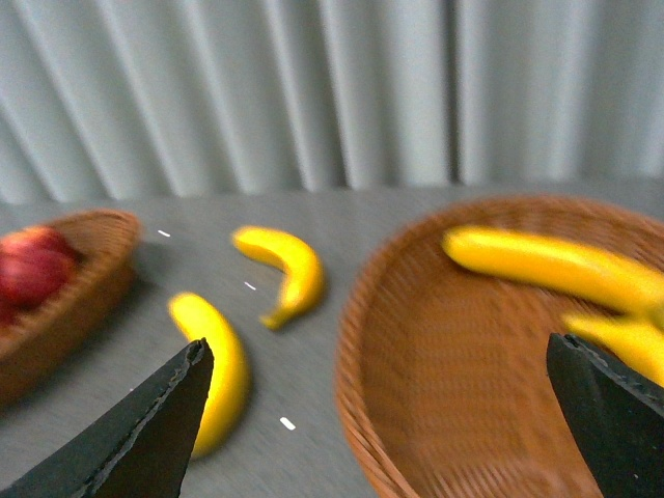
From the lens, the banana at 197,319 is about 36.7 centimetres away.
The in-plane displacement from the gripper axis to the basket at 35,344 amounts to 27.3 centimetres left and 18.3 centimetres down.
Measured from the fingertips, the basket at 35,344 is 38.4 centimetres away.
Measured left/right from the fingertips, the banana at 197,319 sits 12.9 centimetres left.
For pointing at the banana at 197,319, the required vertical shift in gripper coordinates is down.
